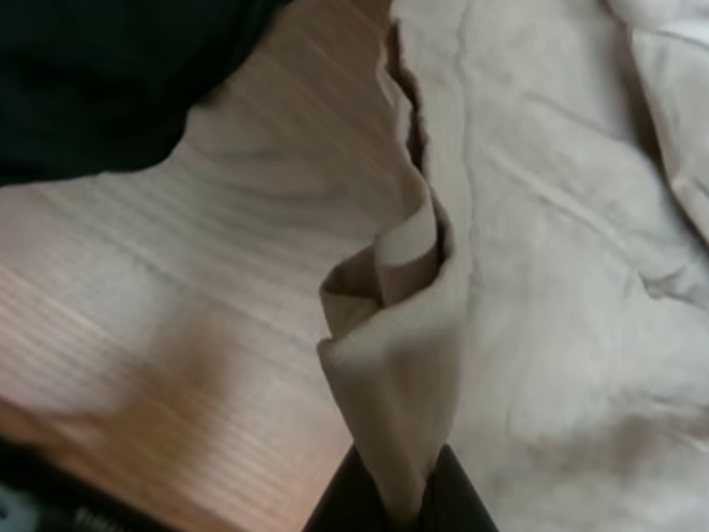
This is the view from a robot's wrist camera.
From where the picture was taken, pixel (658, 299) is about 26.9 centimeters away.
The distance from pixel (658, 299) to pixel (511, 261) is 7.7 centimeters.
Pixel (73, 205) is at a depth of 27.8 centimeters.
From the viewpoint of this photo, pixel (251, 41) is 23.6 centimeters away.
